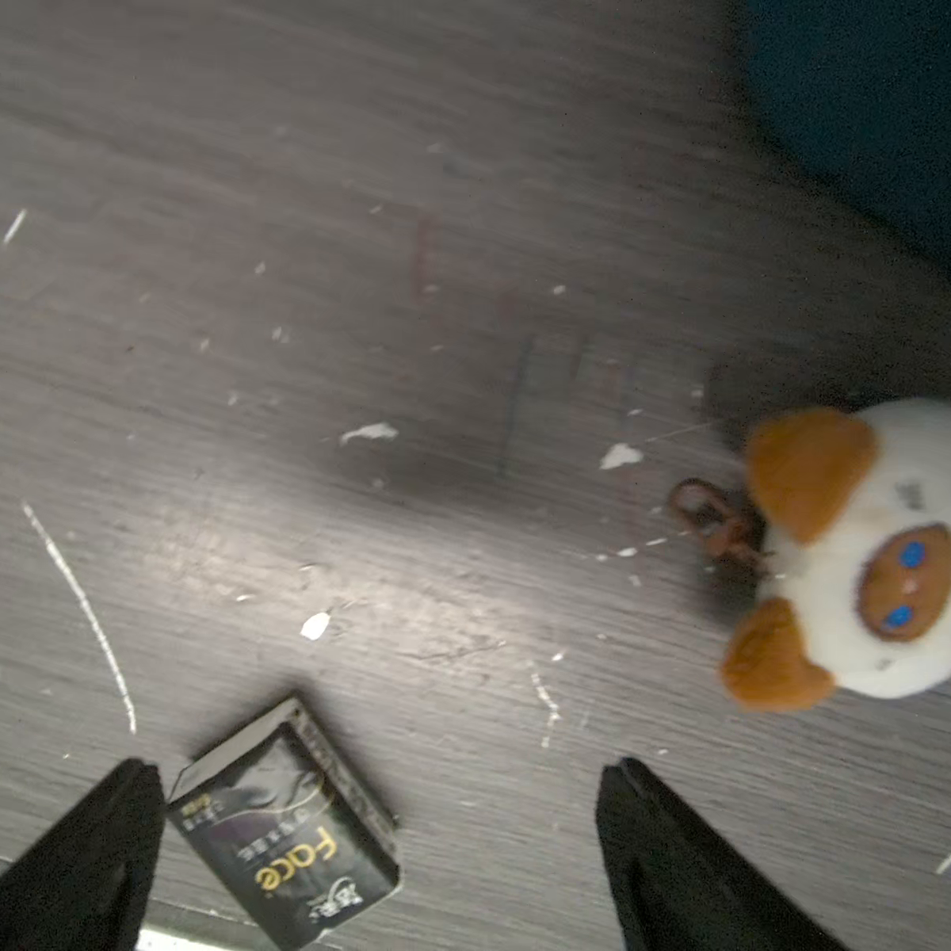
Query: How much space is there between your fingertips and the brown-and-white plush toy at pixel (893,551)?
a. 0.060 meters
b. 0.122 meters
c. 0.248 meters
d. 0.030 meters
Result: b
